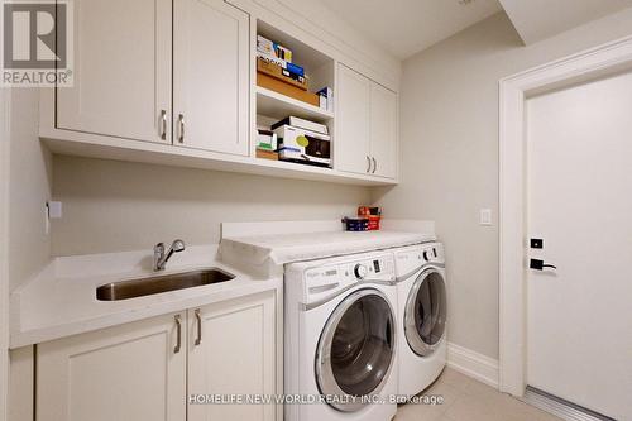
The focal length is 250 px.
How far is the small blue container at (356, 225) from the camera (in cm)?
232.2
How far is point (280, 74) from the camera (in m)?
1.559
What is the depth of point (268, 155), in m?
1.550
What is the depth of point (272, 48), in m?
1.581
